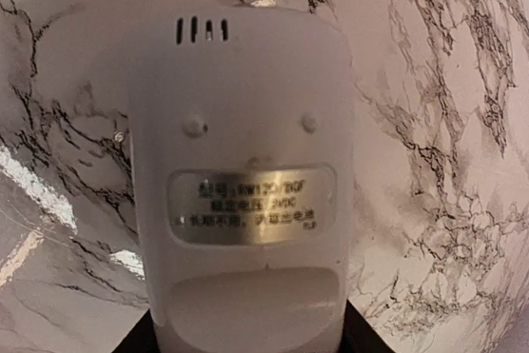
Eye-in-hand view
[request] How far are the pincers' tips from the white strip at x=40, y=192? Report lengths in inches. Tell me briefly.
[reply] Looks like 3.2 inches.
